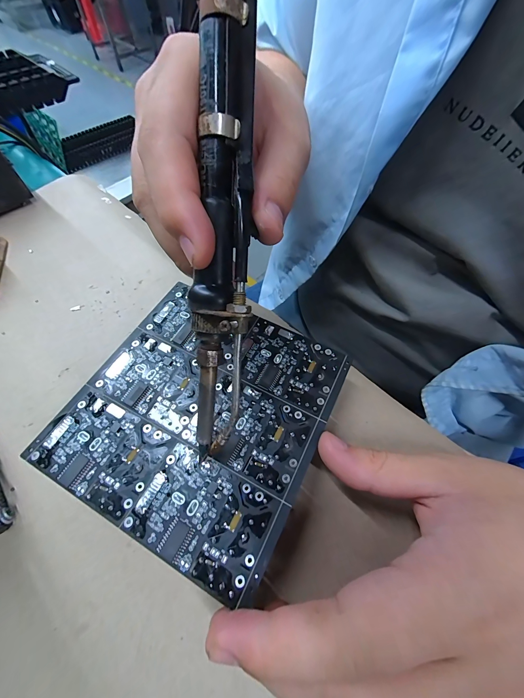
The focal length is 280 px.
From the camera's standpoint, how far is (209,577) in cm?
12.3

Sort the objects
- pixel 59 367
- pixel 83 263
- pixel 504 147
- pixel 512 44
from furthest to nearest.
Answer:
pixel 83 263
pixel 59 367
pixel 504 147
pixel 512 44

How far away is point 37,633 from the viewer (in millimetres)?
135

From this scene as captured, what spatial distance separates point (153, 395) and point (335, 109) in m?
0.231

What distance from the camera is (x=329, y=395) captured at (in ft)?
0.546

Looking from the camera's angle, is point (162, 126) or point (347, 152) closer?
point (162, 126)

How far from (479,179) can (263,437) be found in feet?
0.695

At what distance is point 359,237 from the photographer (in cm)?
24.8

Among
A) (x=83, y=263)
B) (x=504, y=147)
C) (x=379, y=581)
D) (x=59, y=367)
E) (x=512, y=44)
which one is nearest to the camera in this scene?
(x=379, y=581)

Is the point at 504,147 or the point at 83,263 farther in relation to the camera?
the point at 83,263

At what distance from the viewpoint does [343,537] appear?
0.153m

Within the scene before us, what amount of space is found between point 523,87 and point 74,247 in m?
0.337

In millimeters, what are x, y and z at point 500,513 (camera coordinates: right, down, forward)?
(91, 63, 107)

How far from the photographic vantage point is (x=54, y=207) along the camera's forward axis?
0.968ft

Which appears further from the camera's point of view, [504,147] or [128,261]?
[128,261]

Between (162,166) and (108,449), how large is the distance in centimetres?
13.8

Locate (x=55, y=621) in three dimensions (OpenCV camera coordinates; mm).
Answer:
(-101, 133, 136)

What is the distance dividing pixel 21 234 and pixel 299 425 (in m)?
0.323

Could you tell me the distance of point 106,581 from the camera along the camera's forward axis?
143mm

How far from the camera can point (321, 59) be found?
0.608 feet

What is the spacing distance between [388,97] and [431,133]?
43mm

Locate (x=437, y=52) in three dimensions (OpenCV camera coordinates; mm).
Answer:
(93, -156, 147)

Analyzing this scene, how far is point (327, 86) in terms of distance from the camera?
0.191 m
